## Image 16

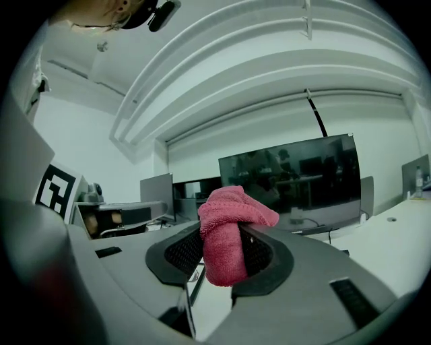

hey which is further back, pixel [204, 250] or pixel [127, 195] pixel [127, 195]
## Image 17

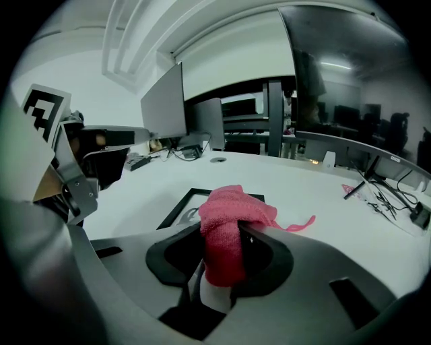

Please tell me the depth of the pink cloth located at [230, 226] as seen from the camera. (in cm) 8.6 centimeters
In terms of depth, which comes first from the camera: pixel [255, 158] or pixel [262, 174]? pixel [262, 174]
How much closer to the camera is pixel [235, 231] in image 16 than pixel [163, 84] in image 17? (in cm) 31.5 centimeters
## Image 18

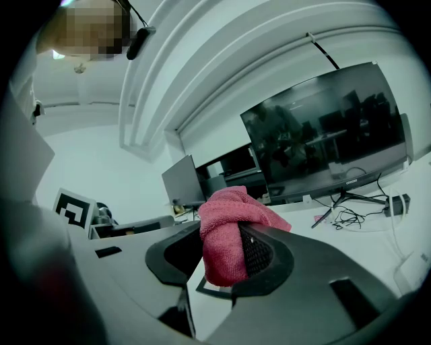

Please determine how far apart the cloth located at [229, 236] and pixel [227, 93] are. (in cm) 102.3 centimeters
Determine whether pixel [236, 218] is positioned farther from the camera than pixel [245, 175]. no
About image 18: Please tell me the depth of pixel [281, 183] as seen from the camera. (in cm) 33.6 centimeters
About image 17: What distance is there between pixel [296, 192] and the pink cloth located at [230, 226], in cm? 17.4 centimeters
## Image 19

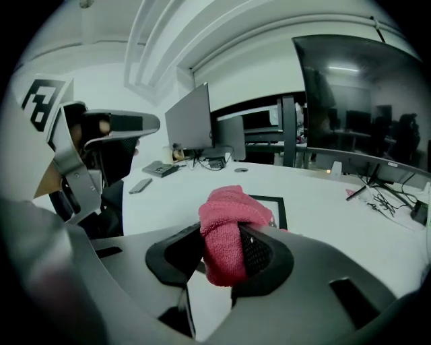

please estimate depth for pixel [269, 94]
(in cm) 54.7 centimeters
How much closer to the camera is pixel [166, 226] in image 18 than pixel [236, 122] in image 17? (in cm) 58.9 centimeters
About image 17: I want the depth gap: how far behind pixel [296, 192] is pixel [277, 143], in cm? 40.9 centimeters
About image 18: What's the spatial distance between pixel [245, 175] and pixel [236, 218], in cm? 87.3 centimeters
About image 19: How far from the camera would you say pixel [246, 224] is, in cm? 8.2 centimeters
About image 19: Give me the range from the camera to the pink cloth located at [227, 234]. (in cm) 7.8 centimeters
